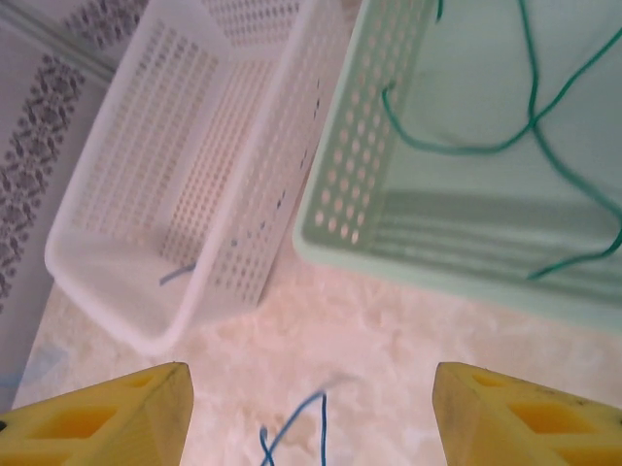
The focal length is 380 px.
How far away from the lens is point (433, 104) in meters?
0.303

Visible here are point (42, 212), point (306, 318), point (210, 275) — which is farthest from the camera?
point (42, 212)

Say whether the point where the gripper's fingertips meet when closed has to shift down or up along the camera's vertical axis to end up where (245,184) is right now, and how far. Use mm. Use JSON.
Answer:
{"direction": "up", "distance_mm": 71}

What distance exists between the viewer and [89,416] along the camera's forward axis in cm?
7.2

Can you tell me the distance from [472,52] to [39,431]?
33.8cm

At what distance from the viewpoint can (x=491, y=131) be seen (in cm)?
27.1

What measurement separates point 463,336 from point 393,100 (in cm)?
18.4

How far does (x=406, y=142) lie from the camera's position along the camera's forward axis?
307 millimetres

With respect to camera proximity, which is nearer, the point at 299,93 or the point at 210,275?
the point at 210,275

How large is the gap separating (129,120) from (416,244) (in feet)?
1.132

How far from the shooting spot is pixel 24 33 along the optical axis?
0.608 metres

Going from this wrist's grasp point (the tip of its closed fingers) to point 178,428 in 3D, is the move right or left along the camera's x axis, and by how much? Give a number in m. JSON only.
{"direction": "left", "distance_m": 0.031}

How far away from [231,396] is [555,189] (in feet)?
0.988

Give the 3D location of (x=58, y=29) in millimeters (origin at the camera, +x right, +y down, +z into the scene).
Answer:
(-418, -344, 626)

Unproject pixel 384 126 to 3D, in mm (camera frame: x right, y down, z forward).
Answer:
(57, -87, 300)

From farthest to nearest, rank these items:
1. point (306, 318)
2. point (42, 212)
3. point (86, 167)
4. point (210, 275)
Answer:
point (42, 212) > point (86, 167) > point (306, 318) > point (210, 275)

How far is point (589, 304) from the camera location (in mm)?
148

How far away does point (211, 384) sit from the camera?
35.8cm

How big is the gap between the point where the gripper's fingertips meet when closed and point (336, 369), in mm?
209

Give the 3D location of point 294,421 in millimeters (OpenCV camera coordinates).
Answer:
(-13, 145, 298)

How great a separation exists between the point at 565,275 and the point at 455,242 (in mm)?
68

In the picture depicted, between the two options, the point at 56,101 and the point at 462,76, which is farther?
the point at 56,101

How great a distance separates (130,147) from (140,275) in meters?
0.148

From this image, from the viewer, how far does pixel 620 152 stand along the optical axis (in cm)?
22.3

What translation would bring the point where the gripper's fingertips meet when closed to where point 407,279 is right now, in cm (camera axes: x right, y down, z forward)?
(4.8, -1.4, 10.0)

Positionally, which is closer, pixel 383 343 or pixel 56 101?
pixel 383 343

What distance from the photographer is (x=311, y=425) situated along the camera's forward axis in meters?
0.289
